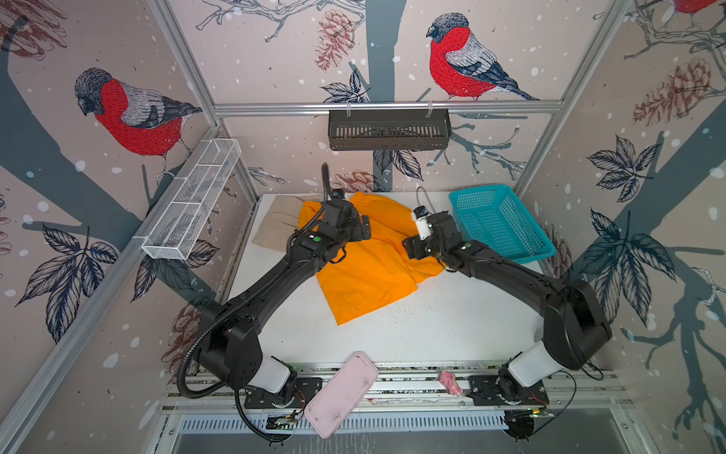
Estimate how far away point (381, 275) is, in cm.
95.3
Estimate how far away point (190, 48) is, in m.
0.81
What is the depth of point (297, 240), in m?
0.59
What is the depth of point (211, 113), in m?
0.94
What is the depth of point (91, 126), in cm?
57.2
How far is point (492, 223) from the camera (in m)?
1.13
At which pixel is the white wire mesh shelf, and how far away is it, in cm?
(172, 237), 70.6 cm
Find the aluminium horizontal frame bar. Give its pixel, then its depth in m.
(496, 108), 0.952 m
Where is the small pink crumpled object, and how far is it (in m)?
(449, 380), 0.732 m
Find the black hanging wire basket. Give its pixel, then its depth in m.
(429, 128), 0.953 m
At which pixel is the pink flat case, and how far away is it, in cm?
(329, 411), 68.6 cm
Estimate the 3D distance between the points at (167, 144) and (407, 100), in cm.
74.8
